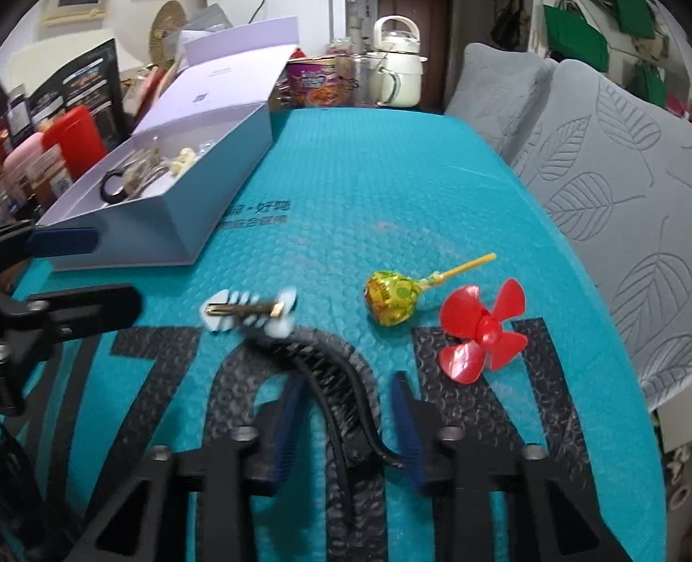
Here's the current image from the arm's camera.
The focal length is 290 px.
Please verify whether the lens is less than 9 inches from the point at (462, 327). True or false? True
What's the z-distance of the point at (252, 109) from the camera? About 11.5 inches
Figure out whether the point at (536, 188) or the point at (382, 97) is nearer the camera. The point at (536, 188)
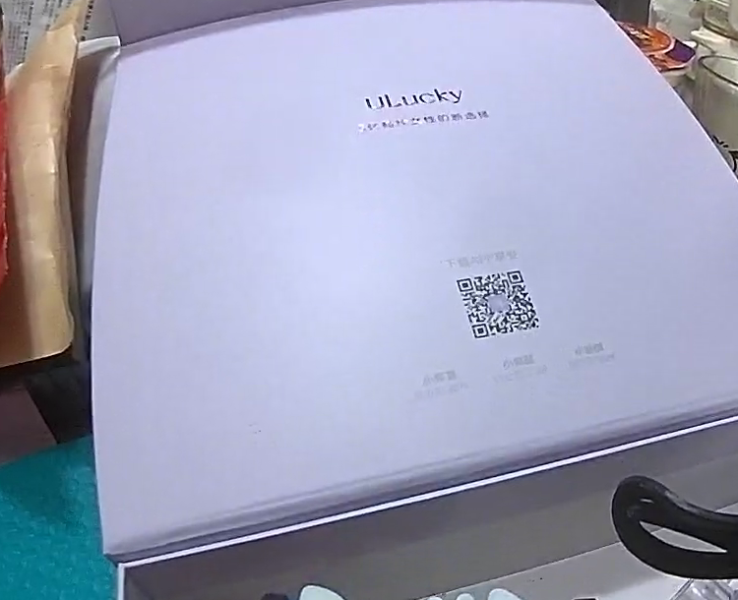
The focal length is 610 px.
Please verify whether the lens is less than 2.3 inches from the point at (173, 522). True or false? False
What's the z-distance of the point at (420, 219) from the camera? About 6.9 inches
Figure out whether the point at (561, 171) or the point at (314, 0) is nearer the camera. The point at (561, 171)
